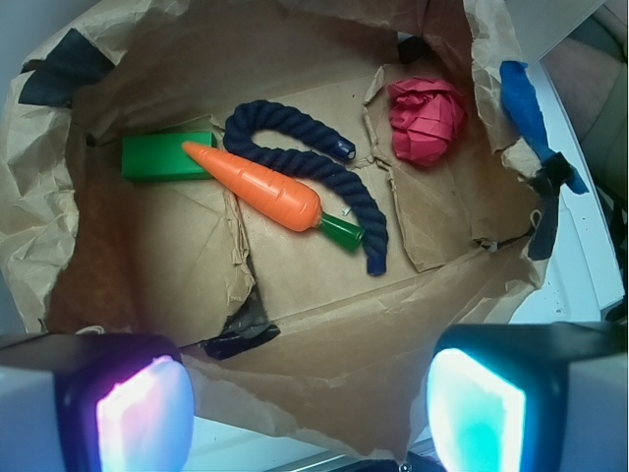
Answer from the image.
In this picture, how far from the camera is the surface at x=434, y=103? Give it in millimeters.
191 millimeters
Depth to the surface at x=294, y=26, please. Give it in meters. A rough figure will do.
0.21 meters
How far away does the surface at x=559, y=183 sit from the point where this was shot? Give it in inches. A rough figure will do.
5 inches
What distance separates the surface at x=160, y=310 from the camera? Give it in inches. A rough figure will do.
8 inches
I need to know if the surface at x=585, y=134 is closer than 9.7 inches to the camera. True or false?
False
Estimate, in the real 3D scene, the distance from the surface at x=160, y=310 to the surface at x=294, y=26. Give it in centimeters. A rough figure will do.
21 centimeters
